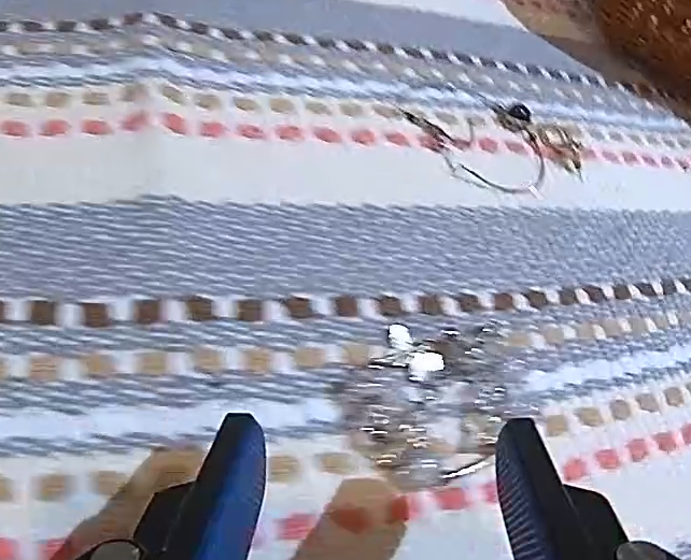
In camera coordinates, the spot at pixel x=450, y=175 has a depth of 0.219m.
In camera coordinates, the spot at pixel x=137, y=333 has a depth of 0.148m.
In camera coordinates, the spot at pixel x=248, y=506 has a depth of 0.106m.
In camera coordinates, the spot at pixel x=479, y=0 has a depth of 0.315m.
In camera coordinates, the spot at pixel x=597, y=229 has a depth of 0.227m.
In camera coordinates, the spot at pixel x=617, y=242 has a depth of 0.226m.
